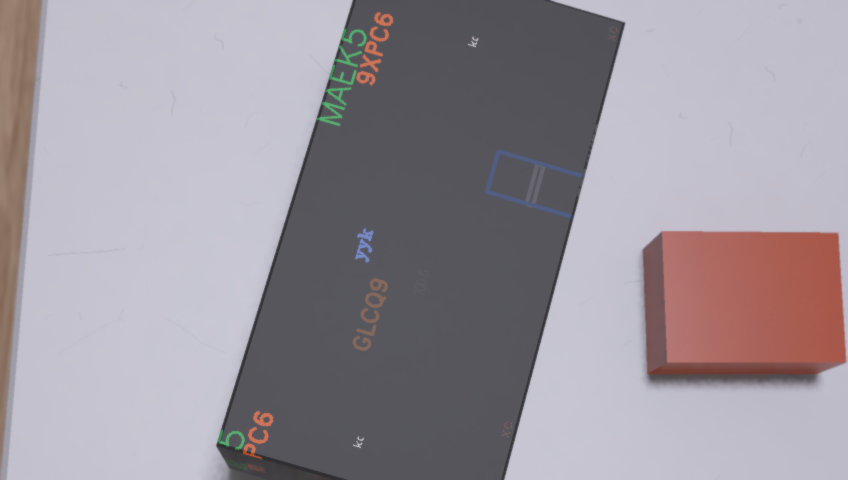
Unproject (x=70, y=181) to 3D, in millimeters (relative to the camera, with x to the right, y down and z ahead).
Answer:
(-97, -16, 442)

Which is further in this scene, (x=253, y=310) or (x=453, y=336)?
(x=253, y=310)

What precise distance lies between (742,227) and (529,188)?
10.7cm

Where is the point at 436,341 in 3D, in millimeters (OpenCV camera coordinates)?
(3, 23, 362)

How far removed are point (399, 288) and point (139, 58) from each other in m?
0.130

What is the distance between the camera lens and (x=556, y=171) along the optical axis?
373 millimetres

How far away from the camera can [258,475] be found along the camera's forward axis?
16.62 inches

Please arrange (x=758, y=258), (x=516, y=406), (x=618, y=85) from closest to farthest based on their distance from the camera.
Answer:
1. (x=516, y=406)
2. (x=758, y=258)
3. (x=618, y=85)

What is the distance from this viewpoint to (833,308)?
1.401ft

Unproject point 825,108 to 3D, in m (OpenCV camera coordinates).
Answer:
(0.116, -0.038, 0.464)

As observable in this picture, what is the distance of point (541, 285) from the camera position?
0.367 m

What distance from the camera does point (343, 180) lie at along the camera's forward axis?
368 millimetres

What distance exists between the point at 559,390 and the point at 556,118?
9.6cm

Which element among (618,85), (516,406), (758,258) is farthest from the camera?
(618,85)

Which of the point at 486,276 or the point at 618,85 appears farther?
the point at 618,85

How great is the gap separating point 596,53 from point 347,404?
0.102 m

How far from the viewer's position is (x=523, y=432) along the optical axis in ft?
1.437

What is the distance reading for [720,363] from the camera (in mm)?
423

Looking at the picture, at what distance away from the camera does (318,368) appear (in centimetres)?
35.9

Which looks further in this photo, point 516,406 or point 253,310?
point 253,310

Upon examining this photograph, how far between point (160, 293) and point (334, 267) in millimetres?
91

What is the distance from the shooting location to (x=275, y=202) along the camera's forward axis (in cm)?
44.6
